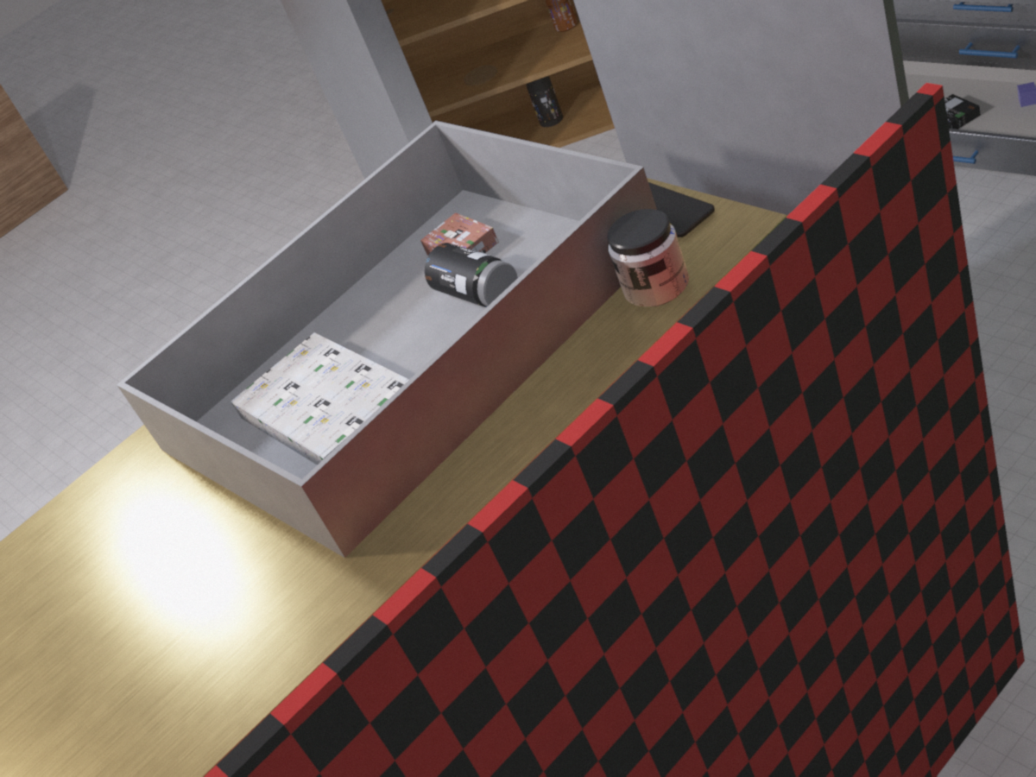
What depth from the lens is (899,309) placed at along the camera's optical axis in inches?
59.76

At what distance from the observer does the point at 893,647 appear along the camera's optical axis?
5.781 ft

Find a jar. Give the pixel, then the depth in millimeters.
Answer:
[468,274], 1769 millimeters

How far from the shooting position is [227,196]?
4027 mm

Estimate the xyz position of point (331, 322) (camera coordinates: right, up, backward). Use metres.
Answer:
(-0.258, 0.092, -1.900)

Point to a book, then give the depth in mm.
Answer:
[316, 396], 1730 mm

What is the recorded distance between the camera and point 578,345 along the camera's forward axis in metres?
1.691

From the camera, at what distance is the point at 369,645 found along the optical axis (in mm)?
1120

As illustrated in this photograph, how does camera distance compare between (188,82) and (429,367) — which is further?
(188,82)

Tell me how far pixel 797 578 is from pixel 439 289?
2.017 ft

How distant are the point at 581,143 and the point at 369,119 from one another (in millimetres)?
610

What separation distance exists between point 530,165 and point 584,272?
0.831 feet

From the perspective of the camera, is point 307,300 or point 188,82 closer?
point 307,300

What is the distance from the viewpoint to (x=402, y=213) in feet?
6.494

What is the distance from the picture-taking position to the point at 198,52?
16.151ft

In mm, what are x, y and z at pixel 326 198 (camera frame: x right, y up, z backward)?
(-534, 529, -3823)

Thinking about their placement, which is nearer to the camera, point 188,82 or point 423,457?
point 423,457

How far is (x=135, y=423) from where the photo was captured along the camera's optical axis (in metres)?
3.310

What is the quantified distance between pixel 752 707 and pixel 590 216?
0.612 meters
